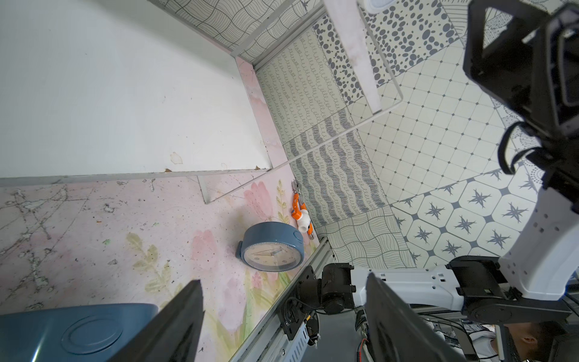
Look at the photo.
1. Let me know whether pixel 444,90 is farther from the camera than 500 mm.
yes
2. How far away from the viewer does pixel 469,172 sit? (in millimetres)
about 586 mm
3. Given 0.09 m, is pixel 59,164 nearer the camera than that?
no
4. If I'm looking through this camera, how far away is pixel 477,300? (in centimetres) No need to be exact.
about 35 cm
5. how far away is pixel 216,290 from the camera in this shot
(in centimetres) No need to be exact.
about 35 cm
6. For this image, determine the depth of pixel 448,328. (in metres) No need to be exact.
about 0.65 m
